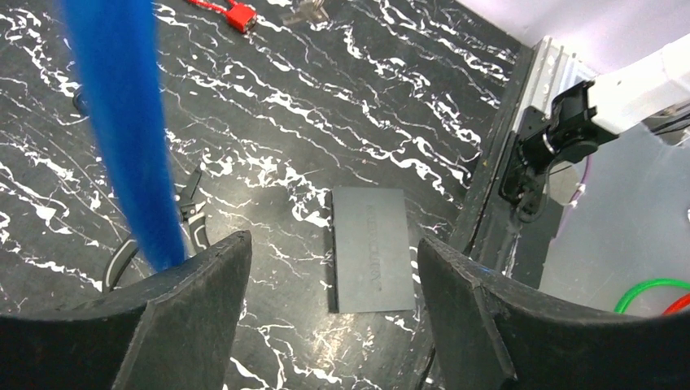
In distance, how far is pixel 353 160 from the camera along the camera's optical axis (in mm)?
506

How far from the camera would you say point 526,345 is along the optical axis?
0.064 meters

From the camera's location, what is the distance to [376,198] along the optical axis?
1.535 ft

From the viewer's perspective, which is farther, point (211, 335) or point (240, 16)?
point (240, 16)

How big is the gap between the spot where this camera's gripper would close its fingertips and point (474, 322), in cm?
7.3

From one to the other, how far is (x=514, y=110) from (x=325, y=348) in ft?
1.685

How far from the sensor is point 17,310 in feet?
1.155

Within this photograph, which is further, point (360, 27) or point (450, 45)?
point (450, 45)

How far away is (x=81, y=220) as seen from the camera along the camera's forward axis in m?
0.392

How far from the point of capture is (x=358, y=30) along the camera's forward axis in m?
0.586

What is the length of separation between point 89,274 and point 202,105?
9.64 inches

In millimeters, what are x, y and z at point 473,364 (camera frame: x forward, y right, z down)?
(89, 34, 42)

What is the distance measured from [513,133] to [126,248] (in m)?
0.602

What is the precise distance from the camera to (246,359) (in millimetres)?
392

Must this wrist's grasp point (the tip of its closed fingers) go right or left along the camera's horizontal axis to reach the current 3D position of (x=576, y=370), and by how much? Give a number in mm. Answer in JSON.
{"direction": "right", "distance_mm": 40}

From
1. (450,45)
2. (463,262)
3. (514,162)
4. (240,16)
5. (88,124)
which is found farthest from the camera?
(450,45)

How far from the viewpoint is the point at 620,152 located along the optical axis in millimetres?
658

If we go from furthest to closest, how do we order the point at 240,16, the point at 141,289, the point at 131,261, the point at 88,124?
the point at 240,16
the point at 88,124
the point at 131,261
the point at 141,289

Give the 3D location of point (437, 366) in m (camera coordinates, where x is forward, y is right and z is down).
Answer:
(0.447, 0.126, 0.216)

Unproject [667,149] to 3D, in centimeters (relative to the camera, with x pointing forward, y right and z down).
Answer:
(69.7, 66.0, -9.9)

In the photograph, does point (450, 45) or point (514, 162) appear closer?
point (514, 162)

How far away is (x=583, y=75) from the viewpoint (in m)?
0.700

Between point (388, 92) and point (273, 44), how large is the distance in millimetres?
192

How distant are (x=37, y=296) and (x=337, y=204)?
337 millimetres

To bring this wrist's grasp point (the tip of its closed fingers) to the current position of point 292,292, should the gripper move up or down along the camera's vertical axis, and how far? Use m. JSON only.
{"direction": "down", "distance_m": 0.096}

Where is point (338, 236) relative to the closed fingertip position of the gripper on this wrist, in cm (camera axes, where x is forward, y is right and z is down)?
(29.0, 0.3, 2.9)

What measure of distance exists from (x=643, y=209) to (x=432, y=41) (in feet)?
1.596
